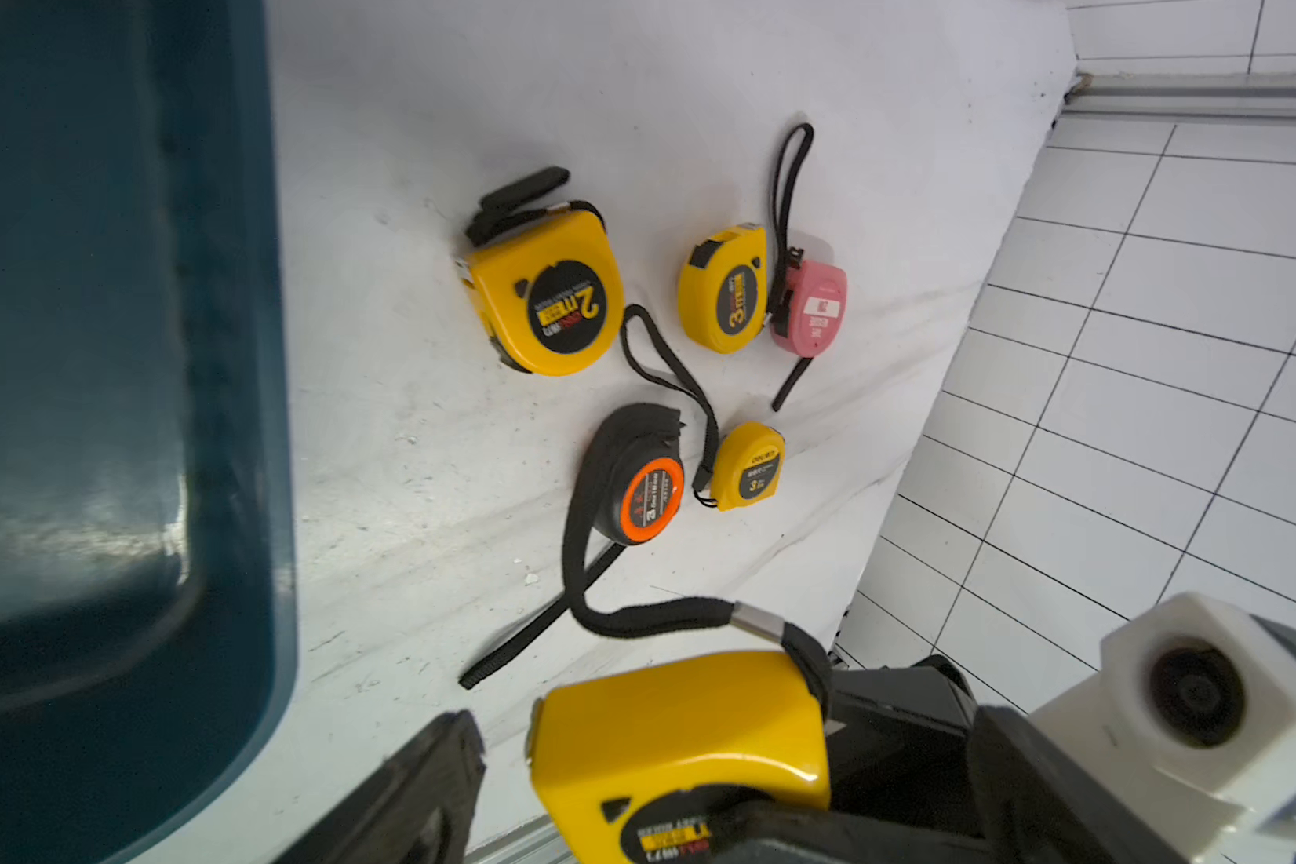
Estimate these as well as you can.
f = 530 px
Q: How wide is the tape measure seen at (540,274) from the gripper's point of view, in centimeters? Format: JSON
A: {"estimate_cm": 5.8}
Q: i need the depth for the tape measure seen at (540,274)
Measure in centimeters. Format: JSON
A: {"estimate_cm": 20.1}
